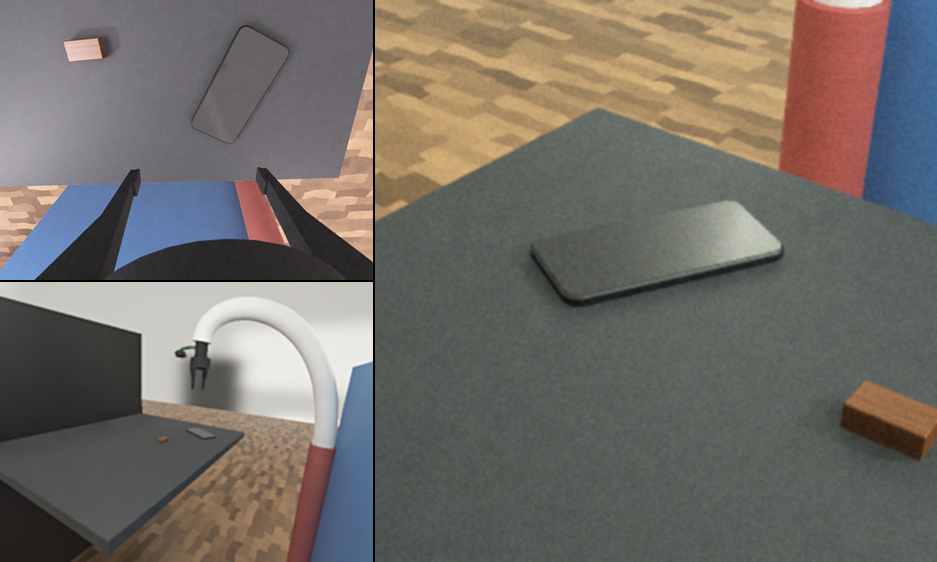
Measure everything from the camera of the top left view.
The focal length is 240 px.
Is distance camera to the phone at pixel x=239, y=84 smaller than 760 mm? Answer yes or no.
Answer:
Yes.
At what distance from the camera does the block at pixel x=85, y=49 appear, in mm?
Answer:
That's 293 mm.
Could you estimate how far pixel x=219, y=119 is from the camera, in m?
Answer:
0.34 m from the camera.
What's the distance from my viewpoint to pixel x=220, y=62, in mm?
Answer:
Its depth is about 310 mm.
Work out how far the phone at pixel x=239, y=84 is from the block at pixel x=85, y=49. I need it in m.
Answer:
That's roughly 0.20 m.
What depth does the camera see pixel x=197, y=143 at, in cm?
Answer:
Roughly 36 cm from the viewpoint.
